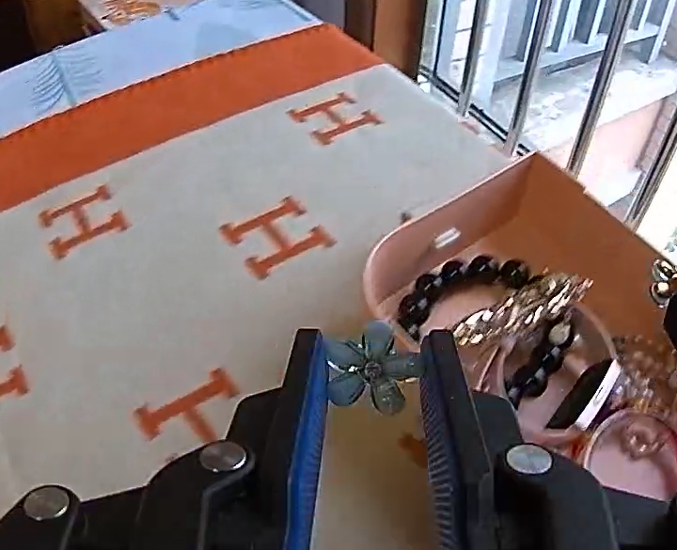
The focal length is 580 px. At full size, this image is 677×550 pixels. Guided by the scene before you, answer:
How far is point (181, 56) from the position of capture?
0.42 meters

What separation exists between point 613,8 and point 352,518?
0.65 metres

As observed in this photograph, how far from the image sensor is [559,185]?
27.8cm

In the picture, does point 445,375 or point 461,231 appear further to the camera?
point 461,231

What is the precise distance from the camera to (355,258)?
299 mm

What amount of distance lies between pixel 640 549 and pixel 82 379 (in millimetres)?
244

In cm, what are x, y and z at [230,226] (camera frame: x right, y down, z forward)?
(-5.9, -2.6, 31.1)

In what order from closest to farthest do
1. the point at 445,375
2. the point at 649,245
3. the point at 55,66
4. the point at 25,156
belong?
the point at 445,375
the point at 649,245
the point at 25,156
the point at 55,66

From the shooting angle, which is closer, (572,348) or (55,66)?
(572,348)

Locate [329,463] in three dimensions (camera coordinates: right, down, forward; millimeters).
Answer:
(-4, 78, 232)

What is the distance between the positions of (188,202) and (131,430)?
13.9cm

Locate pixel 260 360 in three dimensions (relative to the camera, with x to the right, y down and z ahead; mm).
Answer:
(-35, 39, 262)

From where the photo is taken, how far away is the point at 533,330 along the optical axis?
23.3 cm

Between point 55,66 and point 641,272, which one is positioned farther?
point 55,66

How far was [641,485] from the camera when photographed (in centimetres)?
21.6

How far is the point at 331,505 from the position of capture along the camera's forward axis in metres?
0.22

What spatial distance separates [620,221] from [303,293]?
0.521 ft

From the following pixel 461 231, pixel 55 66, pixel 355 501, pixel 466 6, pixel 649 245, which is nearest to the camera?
pixel 355 501

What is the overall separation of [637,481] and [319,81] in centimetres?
32.8

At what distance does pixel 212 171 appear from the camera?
33.8 cm

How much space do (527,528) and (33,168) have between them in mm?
363

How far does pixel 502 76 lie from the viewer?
0.86 meters

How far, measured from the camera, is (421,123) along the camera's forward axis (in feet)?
1.21
